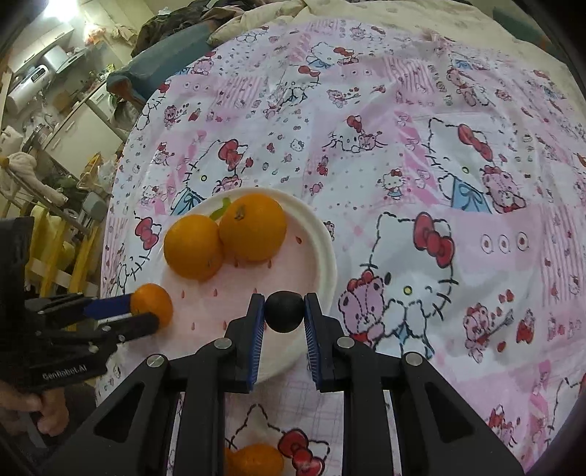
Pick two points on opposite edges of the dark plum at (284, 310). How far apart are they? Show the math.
Actual size ≈ 2.2 cm
Edge pixels: (284, 290), (284, 333)
Apparent size = 333 - 290 = 43 px
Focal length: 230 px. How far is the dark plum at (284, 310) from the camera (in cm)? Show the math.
Distance = focal length × actual size / apparent size = 230 × 2.2 / 43 = 11.8 cm
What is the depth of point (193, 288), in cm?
22.5
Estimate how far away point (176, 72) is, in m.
0.351
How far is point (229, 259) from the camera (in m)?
0.230
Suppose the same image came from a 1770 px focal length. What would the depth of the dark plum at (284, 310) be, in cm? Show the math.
Distance = focal length × actual size / apparent size = 1770 × 2.2 / 43 = 90.6 cm
